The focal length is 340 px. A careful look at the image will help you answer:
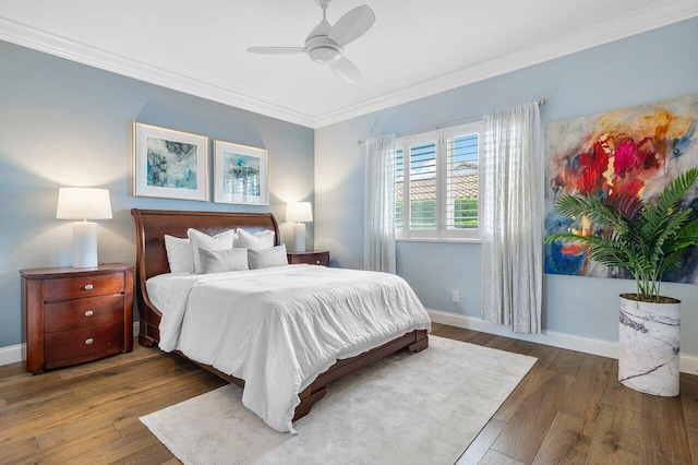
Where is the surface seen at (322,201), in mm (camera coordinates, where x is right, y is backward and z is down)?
(-431, -5516, -502)

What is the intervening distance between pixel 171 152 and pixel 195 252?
4.28 feet

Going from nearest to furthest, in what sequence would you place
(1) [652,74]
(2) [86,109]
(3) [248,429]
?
(3) [248,429] < (1) [652,74] < (2) [86,109]

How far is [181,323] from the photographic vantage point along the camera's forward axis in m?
2.76

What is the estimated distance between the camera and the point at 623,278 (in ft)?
9.65

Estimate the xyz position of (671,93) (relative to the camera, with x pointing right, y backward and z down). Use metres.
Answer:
(2.59, -2.74, -1.12)

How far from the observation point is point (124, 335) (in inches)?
125

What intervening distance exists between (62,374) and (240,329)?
1.72 meters

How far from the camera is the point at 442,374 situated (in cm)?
268

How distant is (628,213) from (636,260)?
54cm

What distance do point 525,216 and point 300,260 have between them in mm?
2755

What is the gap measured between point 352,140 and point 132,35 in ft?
9.38

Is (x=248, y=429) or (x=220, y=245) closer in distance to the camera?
(x=248, y=429)

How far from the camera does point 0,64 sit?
9.61 feet

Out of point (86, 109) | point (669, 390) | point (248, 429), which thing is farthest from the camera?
point (86, 109)

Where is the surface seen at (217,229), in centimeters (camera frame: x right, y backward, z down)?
(-161, -419, -3)

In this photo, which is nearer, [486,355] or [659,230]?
[659,230]

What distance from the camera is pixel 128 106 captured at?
3639 millimetres

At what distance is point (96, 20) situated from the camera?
285 cm

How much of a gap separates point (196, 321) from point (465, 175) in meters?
3.12

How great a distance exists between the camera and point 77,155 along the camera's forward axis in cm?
332

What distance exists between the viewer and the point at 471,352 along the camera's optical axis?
316cm
